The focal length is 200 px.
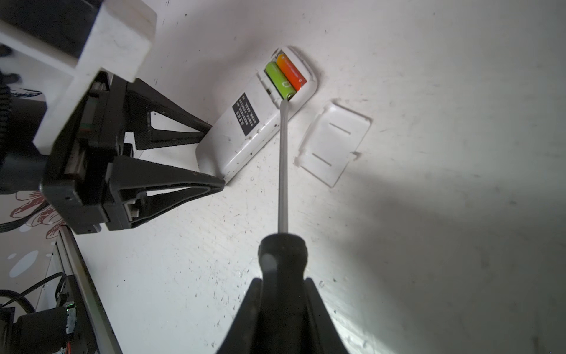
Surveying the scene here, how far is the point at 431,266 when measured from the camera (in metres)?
0.099

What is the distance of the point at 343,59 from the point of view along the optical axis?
14.3cm

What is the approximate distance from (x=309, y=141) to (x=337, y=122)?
0.023 meters

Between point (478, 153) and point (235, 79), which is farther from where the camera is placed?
point (235, 79)

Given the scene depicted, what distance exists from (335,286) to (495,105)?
0.121 meters

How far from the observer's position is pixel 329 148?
138 mm

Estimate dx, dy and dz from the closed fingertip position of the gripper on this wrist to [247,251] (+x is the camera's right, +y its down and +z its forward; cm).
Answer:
(-2.8, 0.9, 7.0)

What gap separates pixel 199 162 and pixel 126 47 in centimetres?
11.2

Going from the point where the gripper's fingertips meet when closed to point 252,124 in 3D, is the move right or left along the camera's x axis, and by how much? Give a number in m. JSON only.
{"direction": "left", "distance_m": 0.023}

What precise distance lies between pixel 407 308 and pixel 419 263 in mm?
22

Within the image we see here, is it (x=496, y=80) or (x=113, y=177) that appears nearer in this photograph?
(x=496, y=80)

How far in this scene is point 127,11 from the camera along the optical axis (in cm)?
8.8

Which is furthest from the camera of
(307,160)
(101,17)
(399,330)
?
(307,160)

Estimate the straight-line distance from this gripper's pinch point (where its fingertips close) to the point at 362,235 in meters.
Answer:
0.056

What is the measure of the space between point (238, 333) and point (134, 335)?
0.282 meters

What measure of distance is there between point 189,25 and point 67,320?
18.89 inches

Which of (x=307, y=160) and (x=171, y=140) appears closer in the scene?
(x=307, y=160)

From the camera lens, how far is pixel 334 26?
5.97 inches

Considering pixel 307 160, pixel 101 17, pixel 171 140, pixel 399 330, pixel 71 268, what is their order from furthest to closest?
pixel 71 268 → pixel 171 140 → pixel 307 160 → pixel 399 330 → pixel 101 17

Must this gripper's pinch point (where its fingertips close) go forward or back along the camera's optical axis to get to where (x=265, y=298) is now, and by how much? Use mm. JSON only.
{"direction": "back", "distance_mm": 24}

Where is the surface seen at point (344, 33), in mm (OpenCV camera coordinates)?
(46, -96, 146)

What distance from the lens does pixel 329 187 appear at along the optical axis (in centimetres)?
13.4

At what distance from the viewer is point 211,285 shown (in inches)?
7.14

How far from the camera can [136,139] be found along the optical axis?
0.613 ft

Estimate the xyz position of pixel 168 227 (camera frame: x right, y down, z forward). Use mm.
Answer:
(-136, 60, 237)

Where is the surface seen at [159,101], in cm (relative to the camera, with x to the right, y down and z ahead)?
(-10.3, -5.7, 16.7)

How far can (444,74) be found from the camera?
10.8 centimetres
